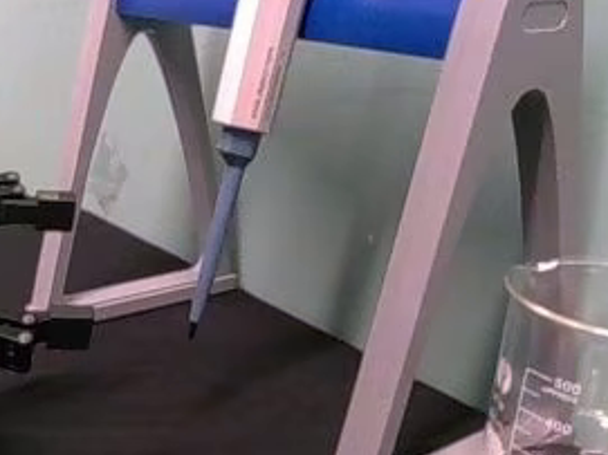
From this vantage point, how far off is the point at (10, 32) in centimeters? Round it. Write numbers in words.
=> ninety-one centimetres
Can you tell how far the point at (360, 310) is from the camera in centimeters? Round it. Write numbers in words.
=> fifty-eight centimetres
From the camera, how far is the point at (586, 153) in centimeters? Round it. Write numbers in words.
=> forty-five centimetres
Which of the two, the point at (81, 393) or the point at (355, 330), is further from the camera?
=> the point at (355, 330)
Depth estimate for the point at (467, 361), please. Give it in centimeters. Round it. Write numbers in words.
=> fifty-two centimetres
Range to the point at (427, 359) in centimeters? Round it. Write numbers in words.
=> fifty-four centimetres
